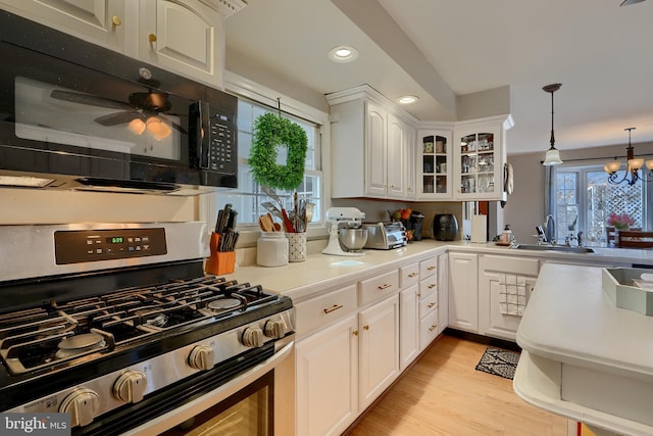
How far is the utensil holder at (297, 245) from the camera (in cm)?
191.3
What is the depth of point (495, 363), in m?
2.48
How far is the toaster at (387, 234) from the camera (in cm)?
254.2
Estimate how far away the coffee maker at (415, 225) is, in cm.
335.2
